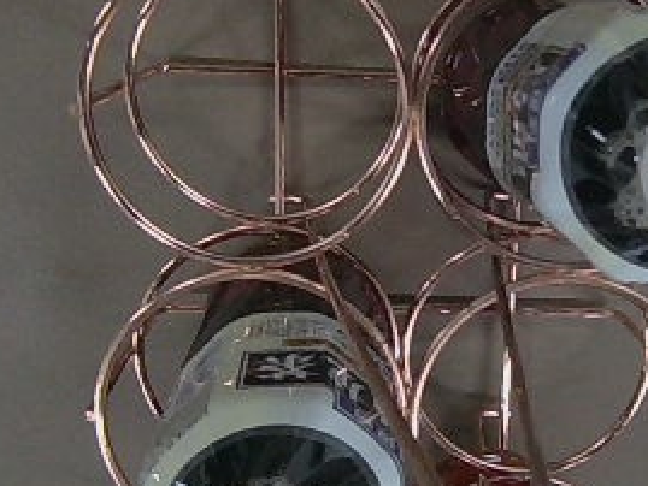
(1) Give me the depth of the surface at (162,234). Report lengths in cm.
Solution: Roughly 41.0 cm.
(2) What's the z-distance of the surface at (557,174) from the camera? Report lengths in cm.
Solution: Roughly 25.5 cm.
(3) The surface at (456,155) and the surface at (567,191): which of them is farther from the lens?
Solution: The surface at (456,155).
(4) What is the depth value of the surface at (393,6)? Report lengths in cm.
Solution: Roughly 40.3 cm.
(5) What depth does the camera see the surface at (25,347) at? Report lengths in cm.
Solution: Roughly 44.7 cm.
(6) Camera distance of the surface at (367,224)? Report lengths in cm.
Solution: Roughly 42.5 cm.
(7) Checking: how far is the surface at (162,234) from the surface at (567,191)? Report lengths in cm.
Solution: Roughly 19.4 cm.
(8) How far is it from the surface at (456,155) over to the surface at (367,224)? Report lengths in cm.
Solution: Roughly 4.4 cm.
